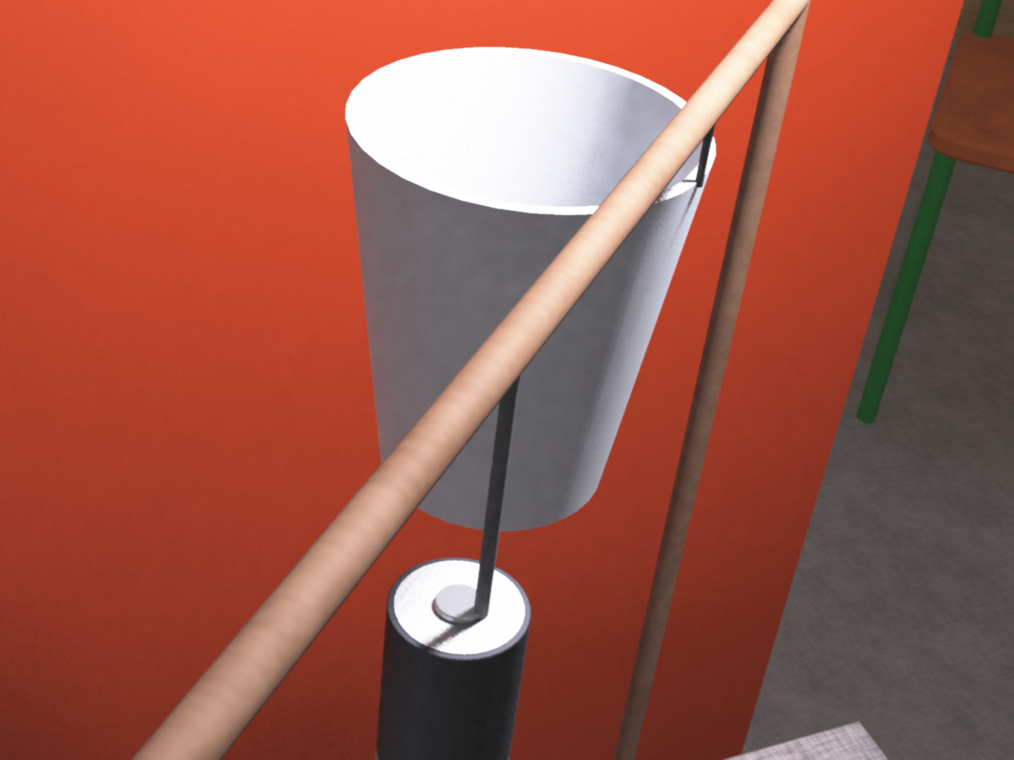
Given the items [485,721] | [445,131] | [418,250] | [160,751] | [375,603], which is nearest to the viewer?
[160,751]

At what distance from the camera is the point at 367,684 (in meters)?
0.771

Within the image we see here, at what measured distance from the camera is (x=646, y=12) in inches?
23.50

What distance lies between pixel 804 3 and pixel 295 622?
0.244 metres

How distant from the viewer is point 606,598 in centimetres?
80.8

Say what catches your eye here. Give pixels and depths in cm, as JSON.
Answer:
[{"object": "cup", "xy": [498, 250], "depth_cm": 31.1}]

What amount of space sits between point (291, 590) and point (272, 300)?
0.445m

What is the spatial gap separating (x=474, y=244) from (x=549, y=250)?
0.016 metres

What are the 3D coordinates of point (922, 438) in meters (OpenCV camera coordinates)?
(0.599, 0.085, 2.106)

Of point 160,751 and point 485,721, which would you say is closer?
point 160,751

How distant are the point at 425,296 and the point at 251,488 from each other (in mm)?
355

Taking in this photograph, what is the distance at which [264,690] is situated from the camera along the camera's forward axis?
0.532 feet

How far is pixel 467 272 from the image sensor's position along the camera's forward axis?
0.317 meters

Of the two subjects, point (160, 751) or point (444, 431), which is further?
point (444, 431)

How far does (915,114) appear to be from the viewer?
688 mm

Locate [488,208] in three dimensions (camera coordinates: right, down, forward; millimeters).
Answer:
(-4, -36, 304)

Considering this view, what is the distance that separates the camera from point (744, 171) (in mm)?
391

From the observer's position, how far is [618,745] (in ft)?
1.722
